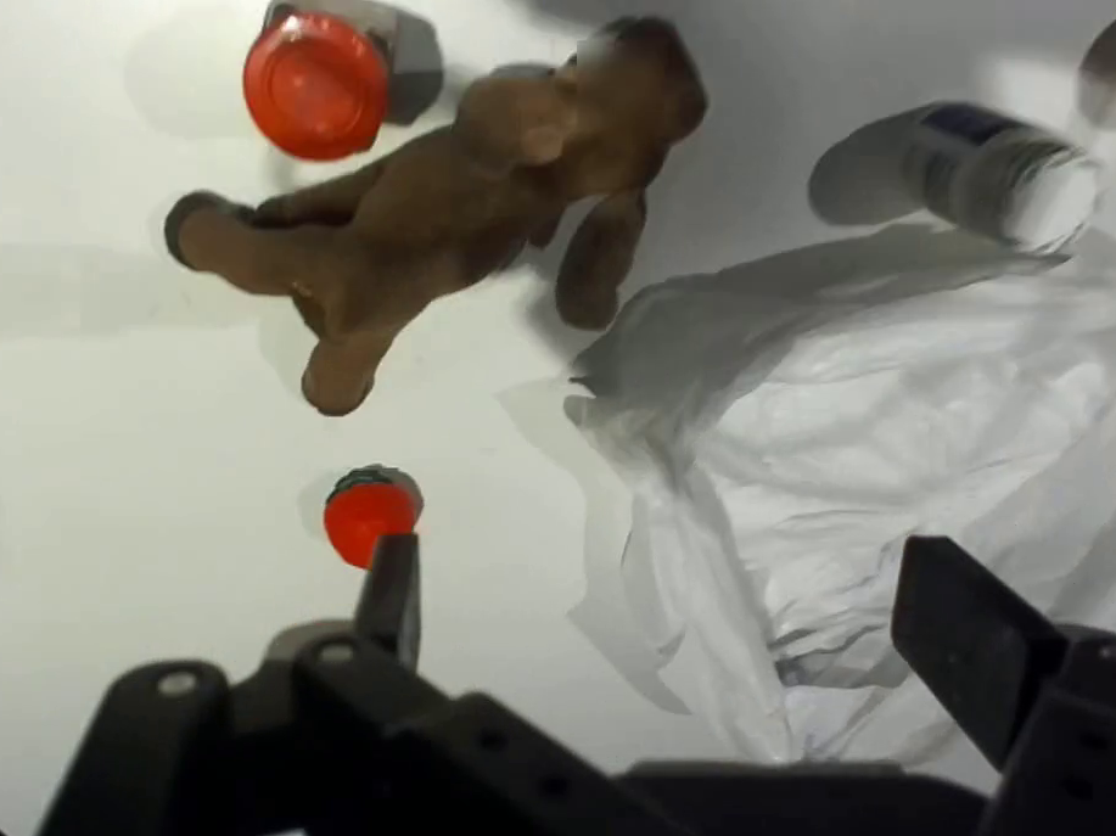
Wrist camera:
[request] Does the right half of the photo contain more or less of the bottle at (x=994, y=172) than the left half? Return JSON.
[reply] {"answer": "more"}
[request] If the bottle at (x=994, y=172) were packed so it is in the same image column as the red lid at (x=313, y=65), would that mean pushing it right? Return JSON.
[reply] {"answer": "no"}
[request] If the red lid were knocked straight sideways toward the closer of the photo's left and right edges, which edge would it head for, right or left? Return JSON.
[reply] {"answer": "left"}
